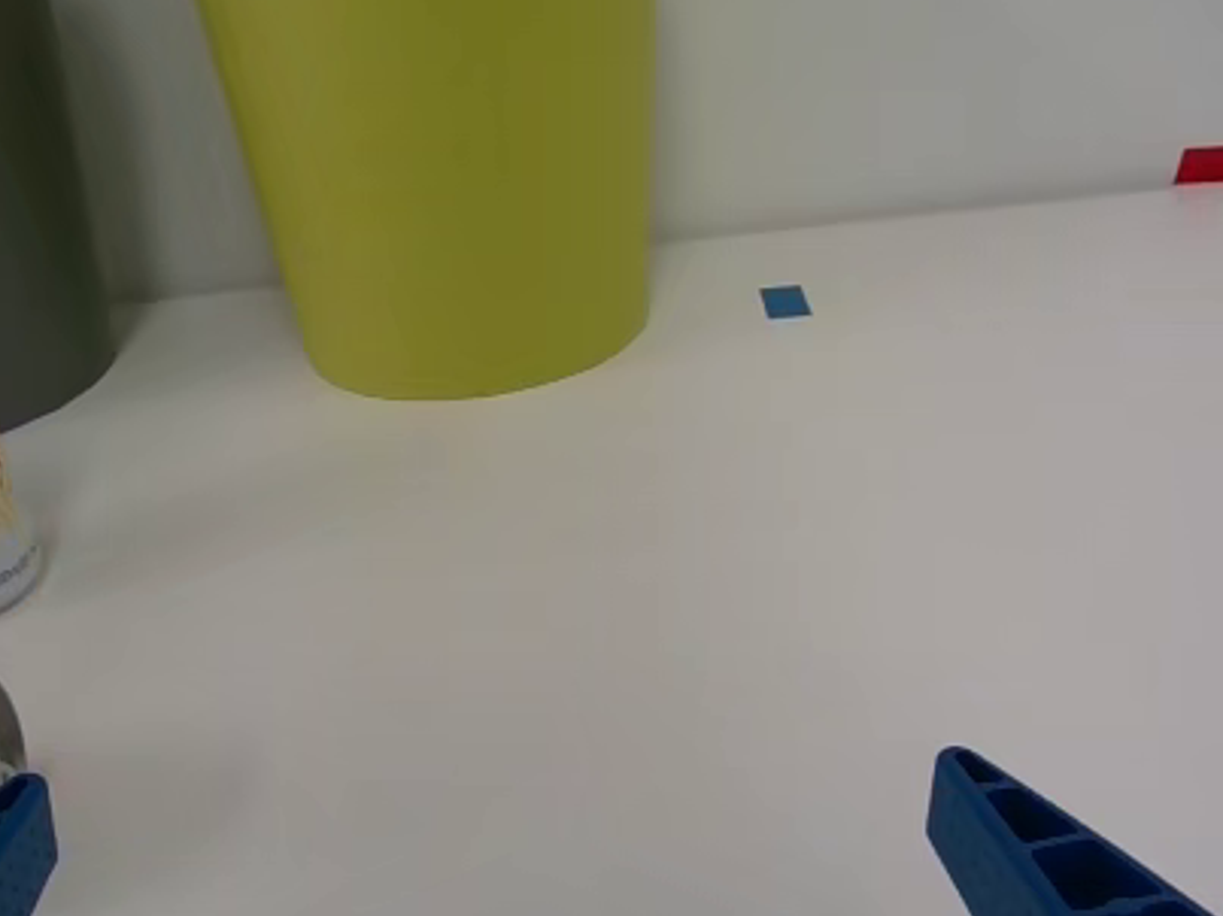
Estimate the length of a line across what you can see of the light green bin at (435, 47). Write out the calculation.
Physical size ~ 17.0 cm
Edge pixels: (230, 99), (655, 48)
Size in the image = sqrt((655 - 230)**2 + (99 - 48)**2) = 428 px
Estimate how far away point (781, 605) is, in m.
0.340
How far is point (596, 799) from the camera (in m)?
0.281
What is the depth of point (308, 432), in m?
0.483
